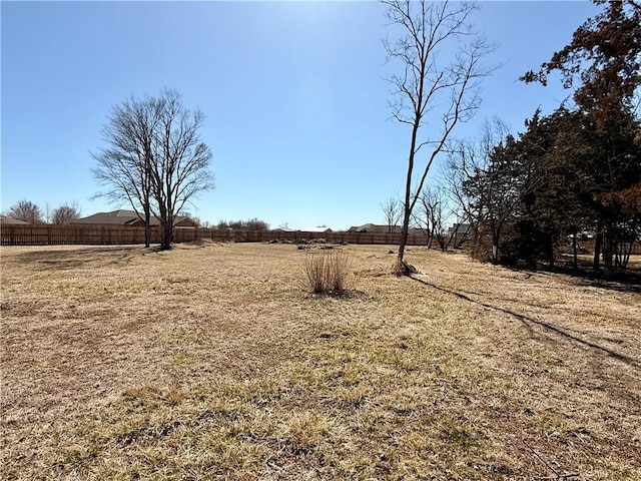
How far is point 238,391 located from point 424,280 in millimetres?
6817

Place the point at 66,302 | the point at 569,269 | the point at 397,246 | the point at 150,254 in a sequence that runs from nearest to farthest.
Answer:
the point at 66,302, the point at 569,269, the point at 150,254, the point at 397,246

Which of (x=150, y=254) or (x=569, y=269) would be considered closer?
(x=569, y=269)

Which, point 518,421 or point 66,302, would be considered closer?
point 518,421

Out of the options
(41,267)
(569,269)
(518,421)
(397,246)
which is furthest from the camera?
(397,246)

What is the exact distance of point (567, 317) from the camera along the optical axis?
506cm

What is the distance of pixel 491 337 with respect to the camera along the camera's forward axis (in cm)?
402

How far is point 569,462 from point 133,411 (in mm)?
2655

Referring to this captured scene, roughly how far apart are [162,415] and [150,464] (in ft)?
1.55

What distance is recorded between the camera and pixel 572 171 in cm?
975

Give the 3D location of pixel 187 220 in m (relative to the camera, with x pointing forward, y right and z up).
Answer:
(43.47, -17.42, 2.56)

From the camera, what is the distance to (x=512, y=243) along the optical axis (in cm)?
1277

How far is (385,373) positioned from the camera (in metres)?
2.91

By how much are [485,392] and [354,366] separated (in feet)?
3.54

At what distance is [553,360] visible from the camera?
3.32 meters

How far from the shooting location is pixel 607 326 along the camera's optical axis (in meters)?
4.60

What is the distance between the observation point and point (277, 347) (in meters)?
3.51

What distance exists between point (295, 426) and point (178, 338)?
2.16m

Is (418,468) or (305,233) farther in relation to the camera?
(305,233)

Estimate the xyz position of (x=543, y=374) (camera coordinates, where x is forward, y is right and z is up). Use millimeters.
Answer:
(2973, 2000, -1200)

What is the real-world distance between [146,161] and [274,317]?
1992 cm

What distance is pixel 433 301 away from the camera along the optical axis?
19.7 feet

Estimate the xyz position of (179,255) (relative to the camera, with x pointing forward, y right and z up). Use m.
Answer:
(15.28, -6.49, -0.67)
